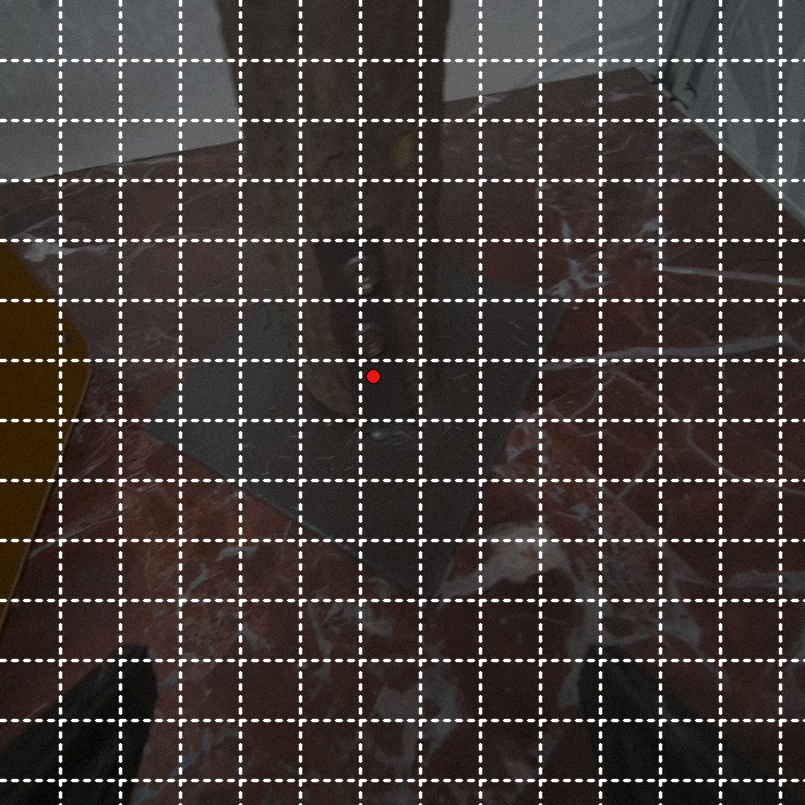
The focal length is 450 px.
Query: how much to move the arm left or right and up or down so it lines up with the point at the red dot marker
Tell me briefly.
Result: 0.1 centimeters right and 2.3 centimeters up, roughly.
